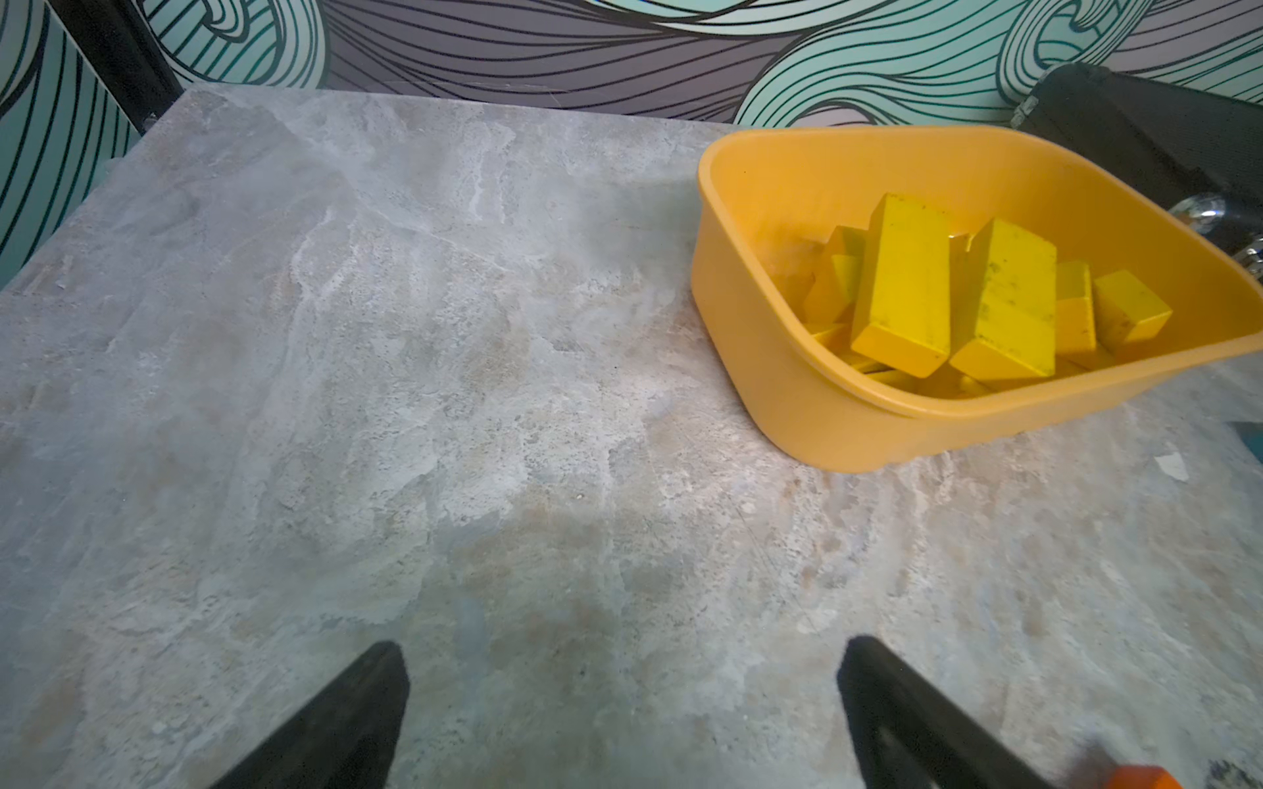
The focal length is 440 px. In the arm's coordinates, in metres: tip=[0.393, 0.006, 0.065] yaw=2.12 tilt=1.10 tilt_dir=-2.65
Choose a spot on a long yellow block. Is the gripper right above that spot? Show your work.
Long yellow block: pixel (1006, 316)
Spot straight below the gripper: (607, 680)
Error right in the picture: about 0.147 m
Error up in the picture: about 0.107 m
Picture right, in the arm's axes = (cos(yaw), sin(yaw)) = (cos(2.12), sin(2.12)) = (-0.522, 0.853)
Picture up, in the arm's axes = (-sin(yaw), cos(yaw)) = (-0.853, -0.522)
Move = error right * picture right + error up * picture up = 0.147 * (-0.522, 0.853) + 0.107 * (-0.853, -0.522) = (-0.168, 0.070) m
Goal = tip + move = (0.393, 0.006) + (-0.168, 0.070) = (0.225, 0.076) m
Distance to move = sqrt((-0.168)^2 + 0.070^2) = 0.182 m
Lined up (within 0.02 m)? 0.182 >= 0.02, so no
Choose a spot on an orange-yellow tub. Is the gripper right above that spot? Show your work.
Orange-yellow tub: pixel (796, 182)
Spot straight below the gripper: (607, 680)
Error right in the picture: about 0.092 m
Error up in the picture: about 0.208 m
Picture right, in the arm's axes = (cos(yaw), sin(yaw)) = (cos(2.12), sin(2.12)) = (-0.522, 0.853)
Picture up, in the arm's axes = (-sin(yaw), cos(yaw)) = (-0.853, -0.522)
Move = error right * picture right + error up * picture up = 0.092 * (-0.522, 0.853) + 0.208 * (-0.853, -0.522) = (-0.225, -0.030) m
Goal = tip + move = (0.393, 0.006) + (-0.225, -0.030) = (0.168, -0.024) m
Distance to move = sqrt((-0.225)^2 + (-0.030)^2) = 0.227 m
Lined up (within 0.02 m)? 0.227 >= 0.02, so no
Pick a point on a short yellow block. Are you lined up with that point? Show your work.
Short yellow block: pixel (1076, 324)
Spot straight below the gripper: (607, 680)
Error right in the picture: about 0.201 m
Error up in the picture: about 0.123 m
Picture right, in the arm's axes = (cos(yaw), sin(yaw)) = (cos(2.12), sin(2.12)) = (-0.522, 0.853)
Picture up, in the arm's axes = (-sin(yaw), cos(yaw)) = (-0.853, -0.522)
Move = error right * picture right + error up * picture up = 0.201 * (-0.522, 0.853) + 0.123 * (-0.853, -0.522) = (-0.210, 0.107) m
Goal = tip + move = (0.393, 0.006) + (-0.210, 0.107) = (0.183, 0.113) m
Distance to move = sqrt((-0.210)^2 + 0.107^2) = 0.236 m
Lined up (within 0.02 m)? 0.236 >= 0.02, so no
